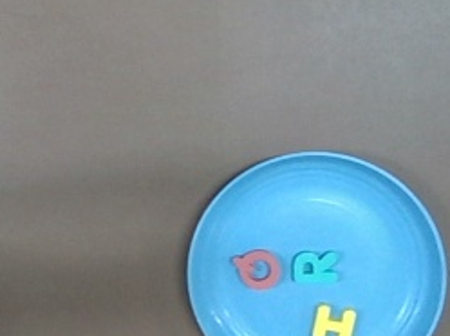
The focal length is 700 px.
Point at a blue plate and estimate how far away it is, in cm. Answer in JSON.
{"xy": [317, 270], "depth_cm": 55.8}
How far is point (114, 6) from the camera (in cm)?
57.5
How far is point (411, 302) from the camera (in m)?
0.547
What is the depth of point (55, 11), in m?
0.584
